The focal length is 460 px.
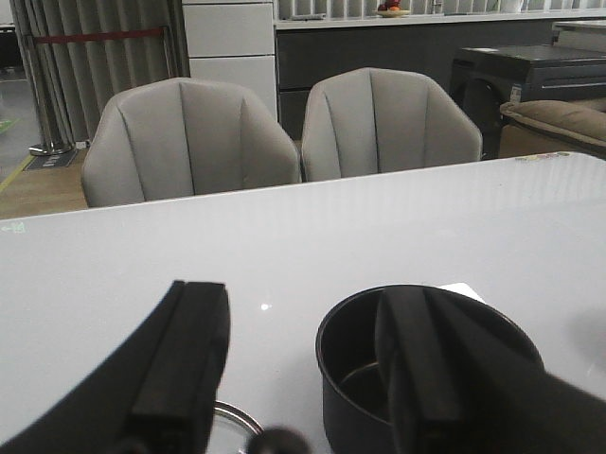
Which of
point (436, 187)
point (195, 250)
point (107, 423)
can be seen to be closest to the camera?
point (107, 423)

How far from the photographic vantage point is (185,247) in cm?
70.2

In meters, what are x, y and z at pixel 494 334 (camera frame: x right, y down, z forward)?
(0.161, 0.108, 0.393)

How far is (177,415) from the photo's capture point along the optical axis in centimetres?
7.3

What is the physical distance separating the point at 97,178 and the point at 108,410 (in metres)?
0.99

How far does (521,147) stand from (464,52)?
0.73m

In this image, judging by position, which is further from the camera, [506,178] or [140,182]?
[140,182]

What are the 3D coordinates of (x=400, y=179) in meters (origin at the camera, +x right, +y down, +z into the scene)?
(0.194, -0.054, 0.935)

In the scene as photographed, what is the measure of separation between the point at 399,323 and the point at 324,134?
3.570 ft

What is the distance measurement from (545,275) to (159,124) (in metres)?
0.87

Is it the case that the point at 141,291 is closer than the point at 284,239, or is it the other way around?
the point at 141,291

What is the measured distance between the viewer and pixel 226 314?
0.11 meters

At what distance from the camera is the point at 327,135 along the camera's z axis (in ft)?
3.85

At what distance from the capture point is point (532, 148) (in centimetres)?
176.3

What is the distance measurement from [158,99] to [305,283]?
2.290 ft

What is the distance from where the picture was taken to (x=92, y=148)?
1.00 m

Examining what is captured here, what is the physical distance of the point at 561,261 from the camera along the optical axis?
0.64 meters

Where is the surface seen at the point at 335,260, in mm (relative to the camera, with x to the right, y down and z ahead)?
(45, 78, 659)

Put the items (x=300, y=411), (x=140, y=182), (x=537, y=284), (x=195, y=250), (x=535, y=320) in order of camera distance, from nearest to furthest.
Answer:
(x=300, y=411) < (x=535, y=320) < (x=537, y=284) < (x=195, y=250) < (x=140, y=182)

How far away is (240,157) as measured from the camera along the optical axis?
114.1 cm

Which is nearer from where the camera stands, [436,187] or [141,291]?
[141,291]

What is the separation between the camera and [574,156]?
1039 mm

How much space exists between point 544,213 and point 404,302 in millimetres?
776
